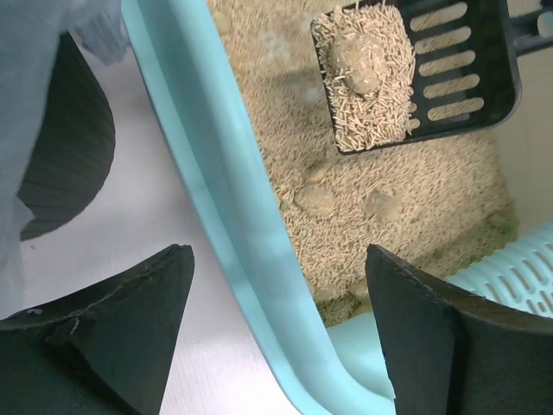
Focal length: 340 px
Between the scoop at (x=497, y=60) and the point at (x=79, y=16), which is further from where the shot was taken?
The scoop at (x=497, y=60), I'd say.
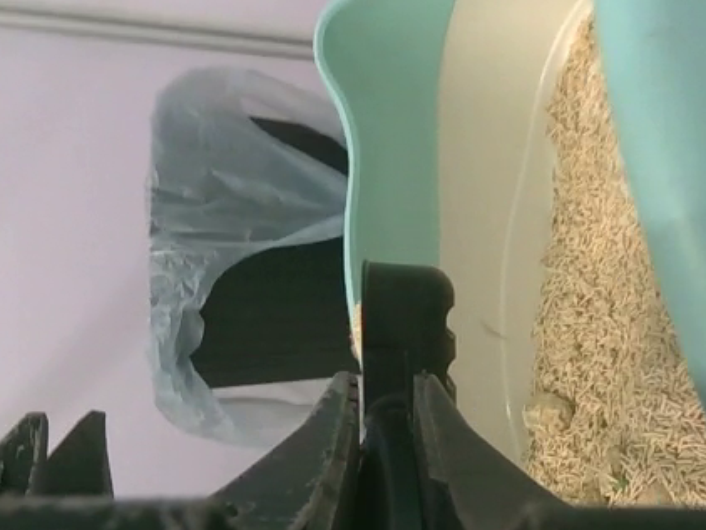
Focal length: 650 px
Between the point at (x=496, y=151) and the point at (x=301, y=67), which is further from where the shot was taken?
The point at (x=301, y=67), I'd say.
